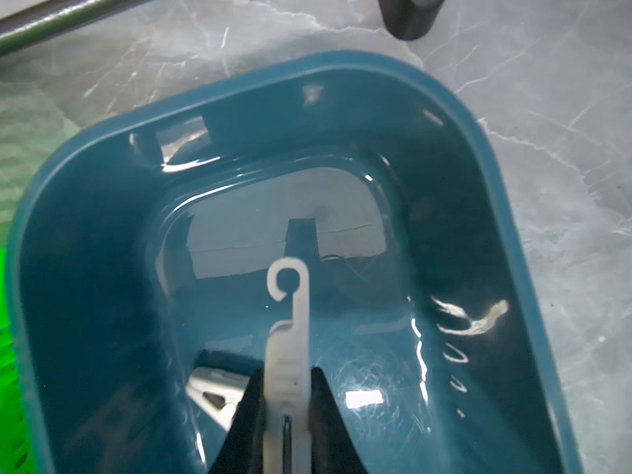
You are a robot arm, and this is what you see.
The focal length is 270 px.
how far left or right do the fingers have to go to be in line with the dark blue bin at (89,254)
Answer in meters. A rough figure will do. Just about 0.09 m left.
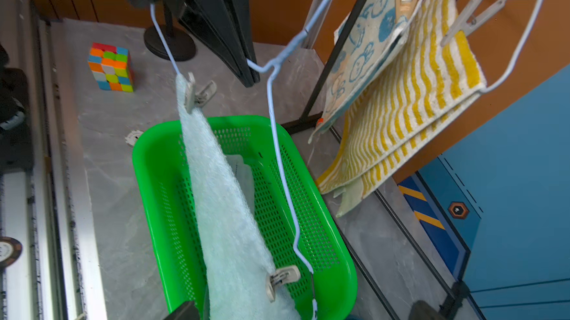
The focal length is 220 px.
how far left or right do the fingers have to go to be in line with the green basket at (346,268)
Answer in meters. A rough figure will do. Just about 0.07 m right.
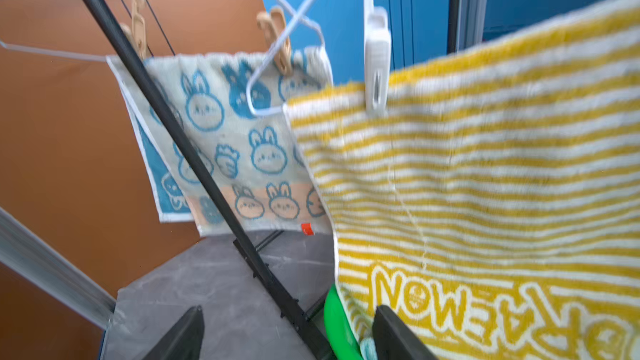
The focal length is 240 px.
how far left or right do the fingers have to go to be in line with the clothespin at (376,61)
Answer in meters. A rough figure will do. Just about 0.05 m right.
